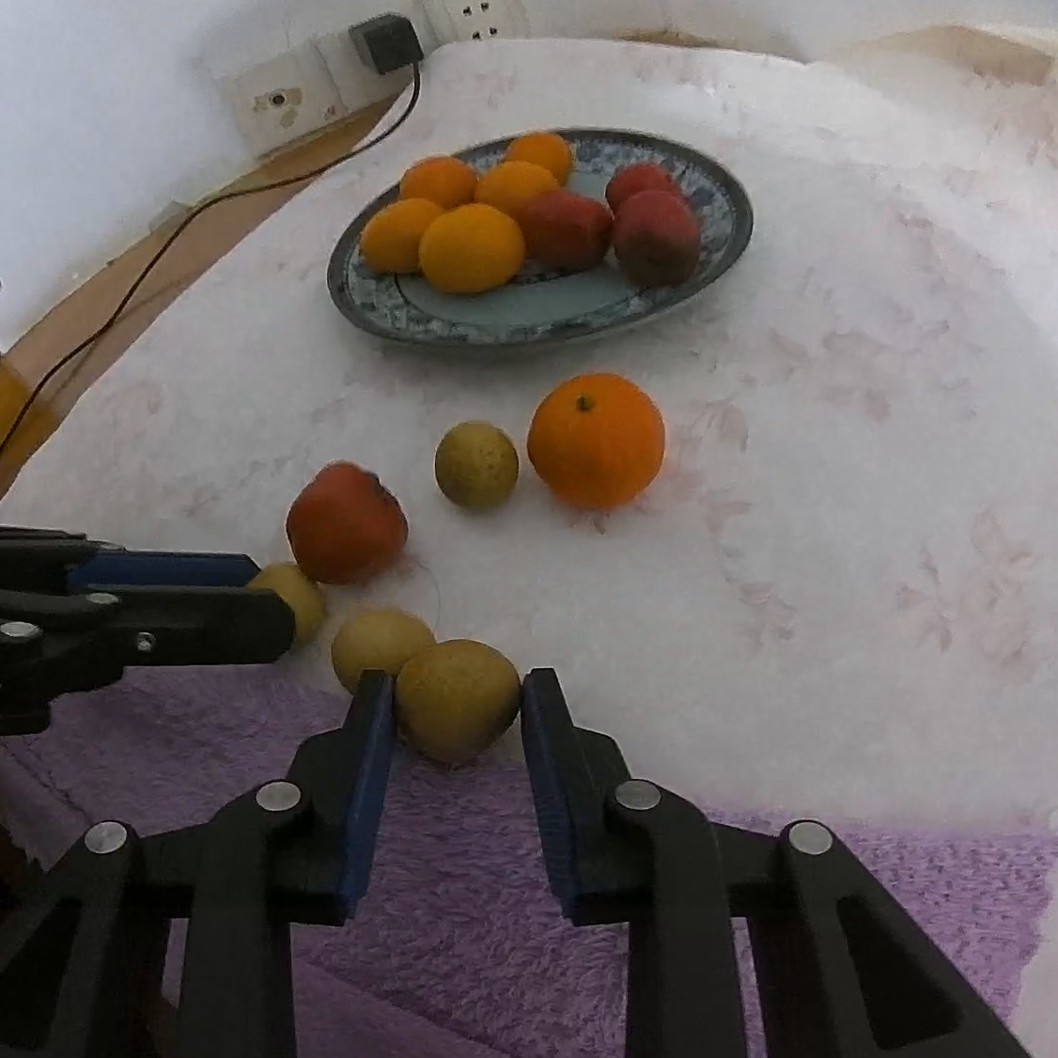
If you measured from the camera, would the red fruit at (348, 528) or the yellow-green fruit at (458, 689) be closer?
the yellow-green fruit
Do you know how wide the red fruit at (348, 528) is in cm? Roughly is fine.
approx. 3 centimeters
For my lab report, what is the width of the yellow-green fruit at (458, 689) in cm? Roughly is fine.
approx. 3 centimeters
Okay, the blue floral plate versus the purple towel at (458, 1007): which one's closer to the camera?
the purple towel
